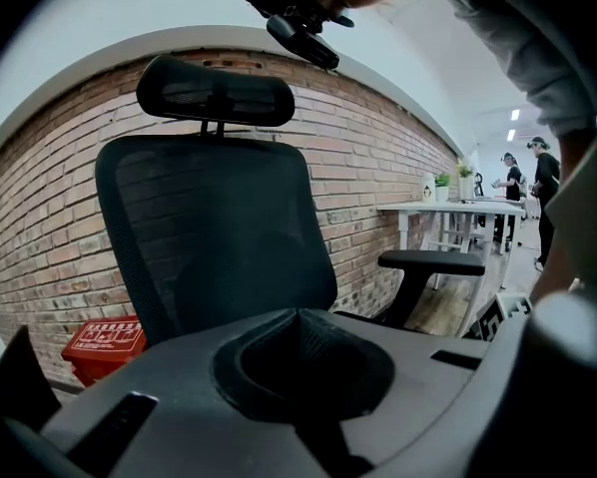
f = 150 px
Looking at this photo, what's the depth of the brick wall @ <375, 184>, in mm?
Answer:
743
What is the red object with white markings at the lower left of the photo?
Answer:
It appears to be a red box with white writing on it.
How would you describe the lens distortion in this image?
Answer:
The image shows strong wide-angle distortion, with straight lines appearing curved and the corners darkened.
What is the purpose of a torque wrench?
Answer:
A torque wrench is used to tighten a fastener to a specified torque.
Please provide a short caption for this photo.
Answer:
Office chair beside a brick wall
